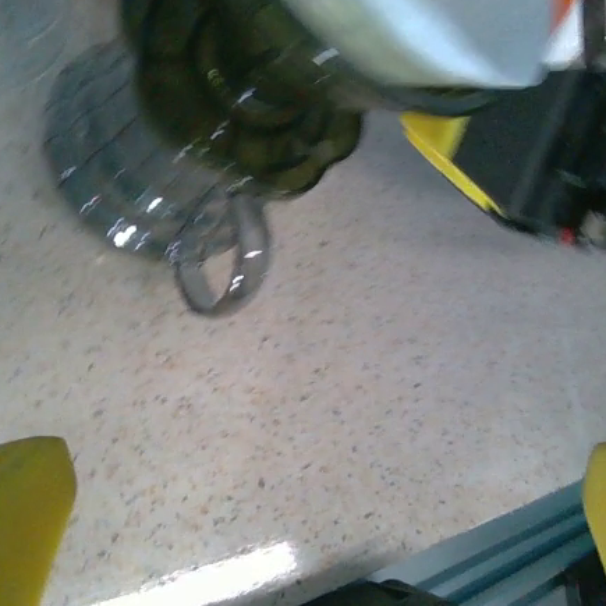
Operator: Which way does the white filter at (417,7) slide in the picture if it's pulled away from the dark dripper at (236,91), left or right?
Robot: Right
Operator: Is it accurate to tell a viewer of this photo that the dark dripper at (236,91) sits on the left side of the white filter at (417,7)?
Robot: Yes
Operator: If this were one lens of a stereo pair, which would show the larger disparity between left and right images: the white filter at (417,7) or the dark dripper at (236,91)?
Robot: The white filter
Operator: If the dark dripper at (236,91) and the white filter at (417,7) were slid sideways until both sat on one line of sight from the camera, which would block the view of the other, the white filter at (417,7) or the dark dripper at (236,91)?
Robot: The white filter
